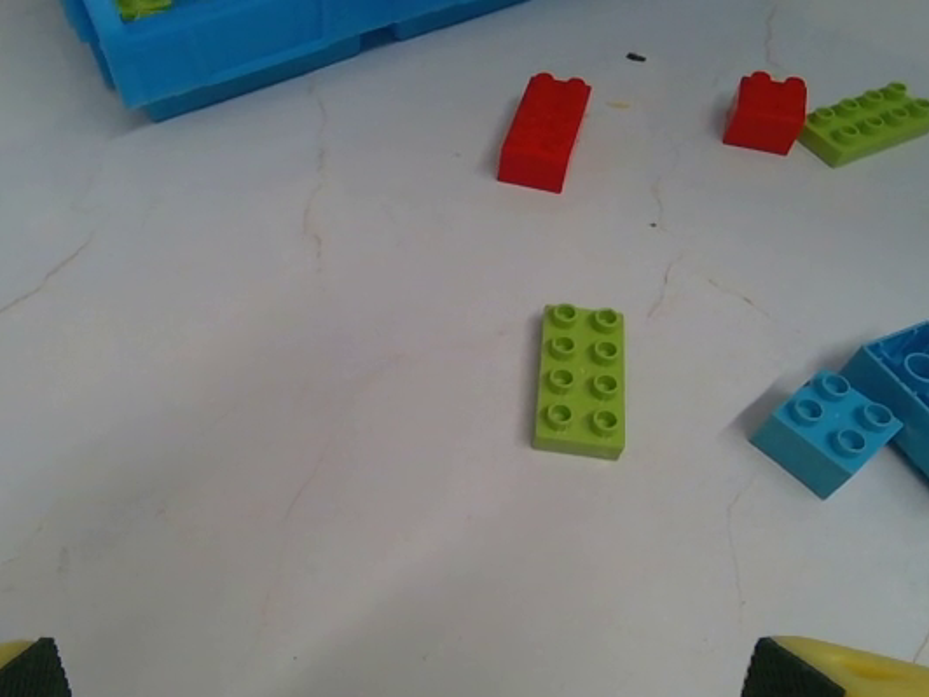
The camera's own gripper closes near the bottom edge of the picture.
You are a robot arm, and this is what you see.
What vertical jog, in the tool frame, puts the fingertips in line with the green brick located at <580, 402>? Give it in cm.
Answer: down: 3.1
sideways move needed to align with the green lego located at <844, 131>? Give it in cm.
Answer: right: 22.0
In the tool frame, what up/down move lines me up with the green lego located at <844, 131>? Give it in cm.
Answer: up: 5.4
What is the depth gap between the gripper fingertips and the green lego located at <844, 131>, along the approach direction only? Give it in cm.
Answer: 29.4
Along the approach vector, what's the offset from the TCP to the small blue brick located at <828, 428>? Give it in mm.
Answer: 140
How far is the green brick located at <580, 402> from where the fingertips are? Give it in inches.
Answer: 6.9
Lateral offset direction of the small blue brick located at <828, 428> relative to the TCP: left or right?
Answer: right
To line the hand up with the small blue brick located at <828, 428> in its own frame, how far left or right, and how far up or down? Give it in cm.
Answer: right: 14.7, down: 3.2
